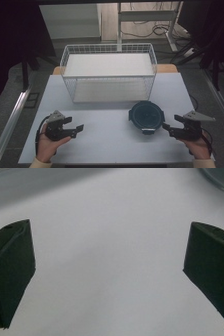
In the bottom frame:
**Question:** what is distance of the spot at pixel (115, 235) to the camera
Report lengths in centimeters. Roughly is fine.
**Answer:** From the viewpoint of this photo, the spot at pixel (115, 235) is 22 cm away.

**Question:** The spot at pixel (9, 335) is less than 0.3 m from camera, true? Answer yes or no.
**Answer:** Yes.

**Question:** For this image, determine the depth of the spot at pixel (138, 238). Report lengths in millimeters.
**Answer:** The spot at pixel (138, 238) sits 229 mm from the camera.

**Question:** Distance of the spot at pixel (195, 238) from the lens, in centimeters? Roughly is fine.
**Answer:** The spot at pixel (195, 238) sits 10 cm from the camera.

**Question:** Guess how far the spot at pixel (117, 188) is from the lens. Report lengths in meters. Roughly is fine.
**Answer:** The spot at pixel (117, 188) has a depth from the camera of 0.26 m.

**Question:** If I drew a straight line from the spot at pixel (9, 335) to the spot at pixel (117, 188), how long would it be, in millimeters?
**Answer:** The direct distance between the spot at pixel (9, 335) and the spot at pixel (117, 188) works out to 184 mm.

